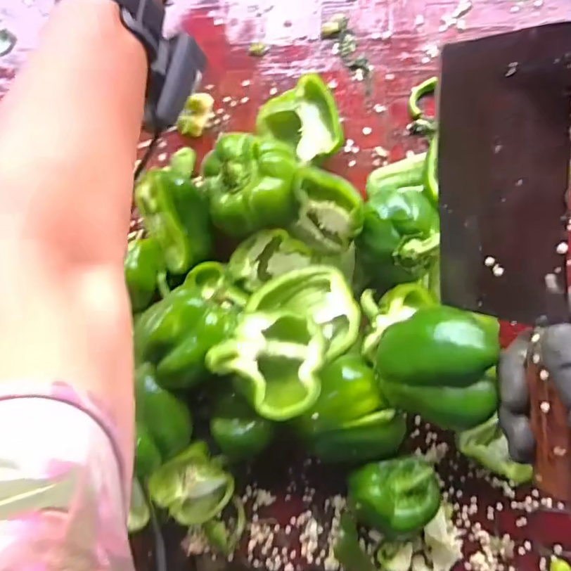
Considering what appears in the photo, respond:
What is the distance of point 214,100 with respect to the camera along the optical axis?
0.422m

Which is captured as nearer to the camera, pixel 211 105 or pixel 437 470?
pixel 437 470

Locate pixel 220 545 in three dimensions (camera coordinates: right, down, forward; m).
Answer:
(-0.054, 0.215, 0.384)

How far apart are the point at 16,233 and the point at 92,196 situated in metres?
0.042

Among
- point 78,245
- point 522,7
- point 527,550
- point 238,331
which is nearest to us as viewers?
point 78,245

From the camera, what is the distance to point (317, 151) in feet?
1.253

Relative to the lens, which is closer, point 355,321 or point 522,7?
point 355,321

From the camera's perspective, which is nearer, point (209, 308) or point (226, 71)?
point (209, 308)

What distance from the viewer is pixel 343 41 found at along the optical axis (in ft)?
1.354

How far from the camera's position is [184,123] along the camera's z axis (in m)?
0.419

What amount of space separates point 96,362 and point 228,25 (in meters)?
0.356

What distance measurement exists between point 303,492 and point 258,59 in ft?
1.257

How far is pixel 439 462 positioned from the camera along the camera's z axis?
372 mm

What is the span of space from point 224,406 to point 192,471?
5.6 centimetres

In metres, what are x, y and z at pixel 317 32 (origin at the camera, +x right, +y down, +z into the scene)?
(0.029, -0.227, 0.416)

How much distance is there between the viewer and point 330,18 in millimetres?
415

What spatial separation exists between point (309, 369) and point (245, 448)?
92mm

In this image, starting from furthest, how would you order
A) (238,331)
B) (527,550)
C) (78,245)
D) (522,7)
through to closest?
(522,7) > (527,550) > (238,331) > (78,245)

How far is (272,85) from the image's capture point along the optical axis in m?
0.423

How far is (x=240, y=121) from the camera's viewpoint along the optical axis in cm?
42.4

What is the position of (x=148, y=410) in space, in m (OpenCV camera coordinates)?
(-0.098, 0.089, 0.332)

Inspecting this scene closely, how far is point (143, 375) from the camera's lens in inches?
13.09

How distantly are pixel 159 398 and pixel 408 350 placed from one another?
0.588 ft
